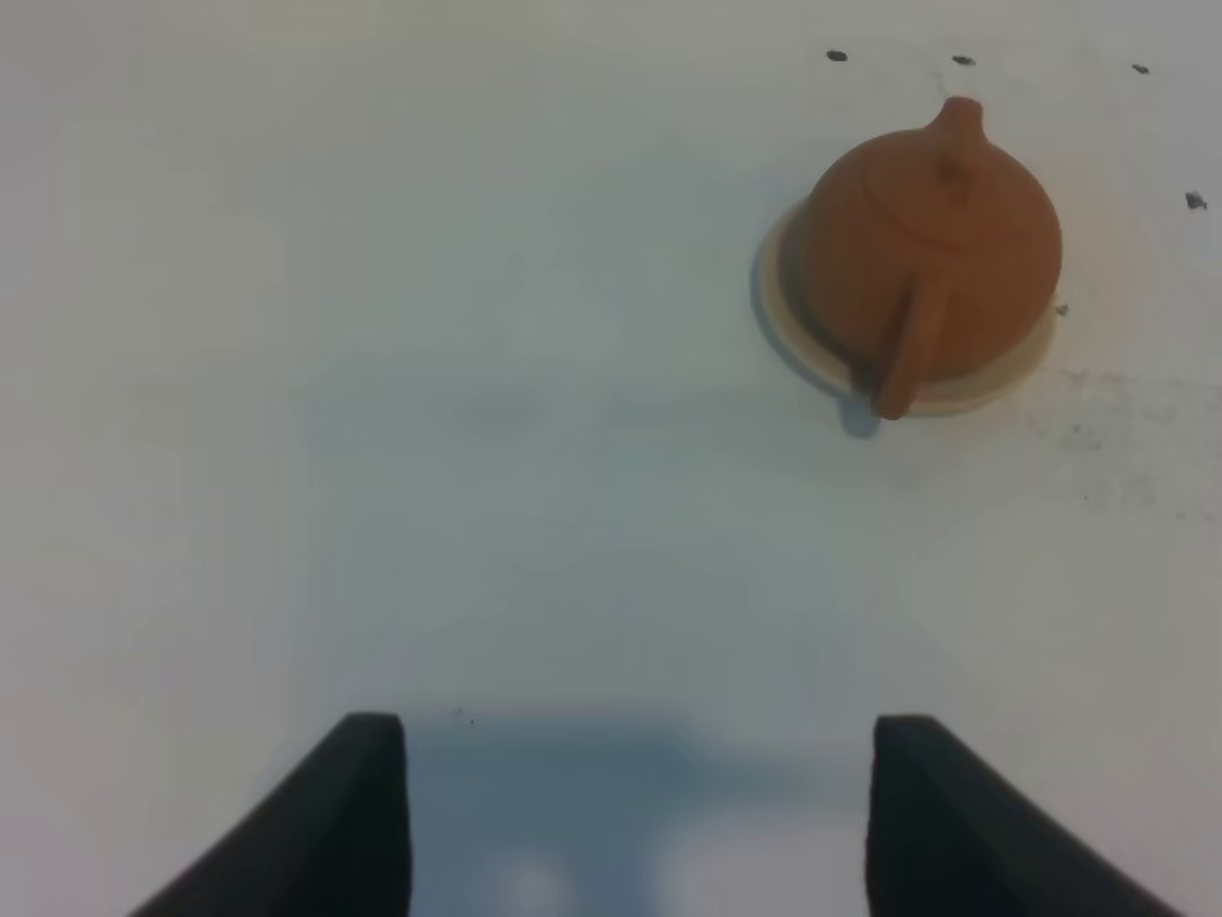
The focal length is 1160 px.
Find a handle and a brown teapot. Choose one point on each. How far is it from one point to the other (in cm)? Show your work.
Handle: pixel (905, 371), depth ~ 36.9 cm
Brown teapot: pixel (923, 247), depth ~ 36.2 cm
Difference across the image ~ 3.8 cm
Depth difference = 36.9 - 36.2 = 0.7 cm
Total distance = sqrt(difference across the image**2 + depth difference**2) = sqrt(3.8**2 + 0.7**2) = 3.9 cm
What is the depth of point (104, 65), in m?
0.468
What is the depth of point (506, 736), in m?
0.335
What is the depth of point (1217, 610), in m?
0.368
